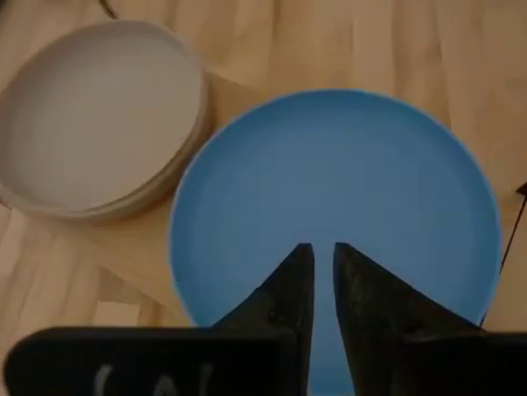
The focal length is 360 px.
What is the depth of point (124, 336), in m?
0.036
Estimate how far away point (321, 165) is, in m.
0.277
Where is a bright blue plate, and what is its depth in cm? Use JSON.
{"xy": [333, 168], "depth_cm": 27.5}
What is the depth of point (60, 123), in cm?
32.4
